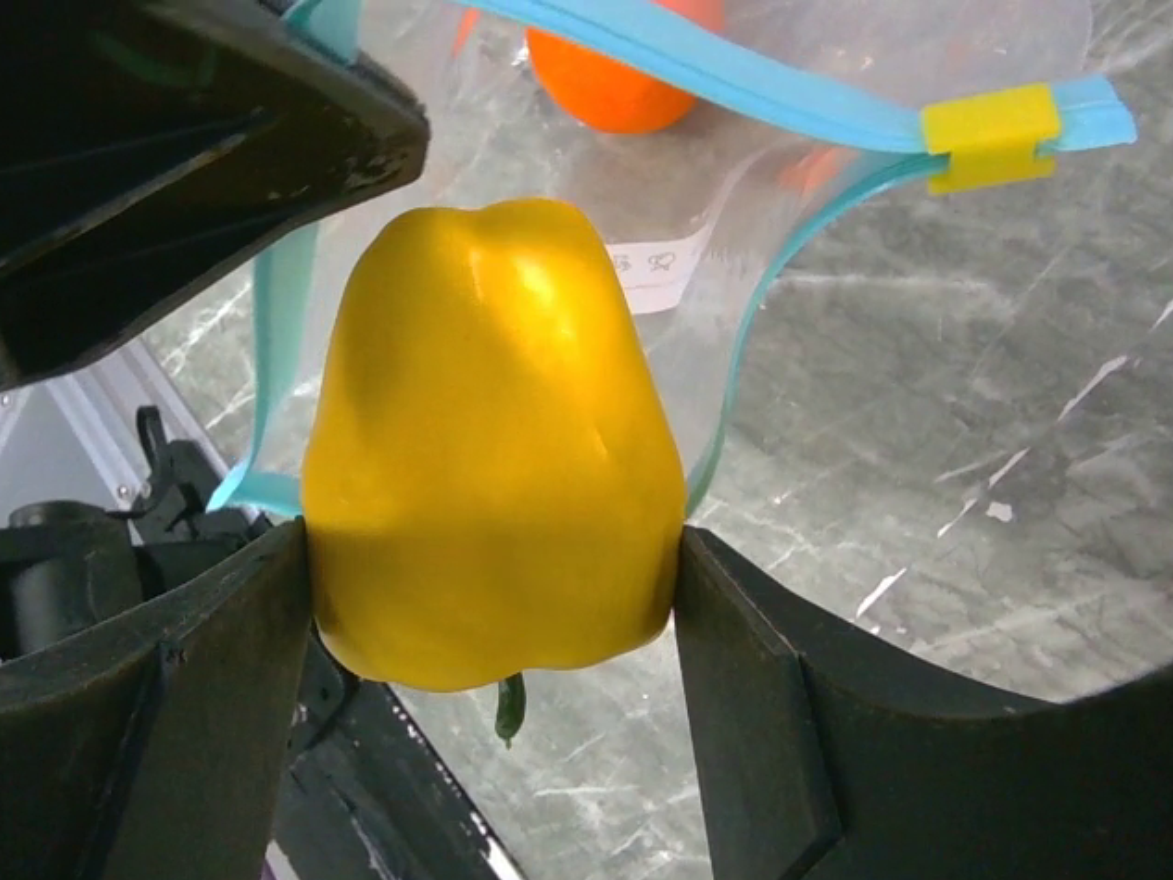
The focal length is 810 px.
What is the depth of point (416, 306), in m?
0.13
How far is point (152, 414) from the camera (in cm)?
49.1
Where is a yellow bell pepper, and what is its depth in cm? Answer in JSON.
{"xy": [491, 490], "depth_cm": 13.0}
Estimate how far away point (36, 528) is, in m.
0.34
